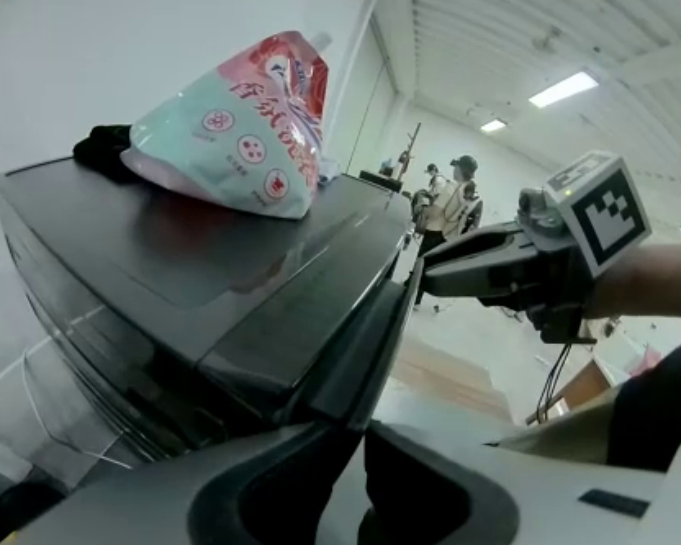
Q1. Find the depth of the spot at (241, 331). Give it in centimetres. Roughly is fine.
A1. Roughly 9 centimetres.

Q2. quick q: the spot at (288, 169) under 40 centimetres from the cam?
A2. Yes.

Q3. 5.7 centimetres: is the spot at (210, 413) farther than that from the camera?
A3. Yes.

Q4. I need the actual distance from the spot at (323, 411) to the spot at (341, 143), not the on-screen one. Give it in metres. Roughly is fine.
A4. Roughly 3.18 metres.

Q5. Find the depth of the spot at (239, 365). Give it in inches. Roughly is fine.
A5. Roughly 3 inches.

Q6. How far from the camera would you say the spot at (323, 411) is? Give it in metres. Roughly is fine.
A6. Roughly 0.10 metres.

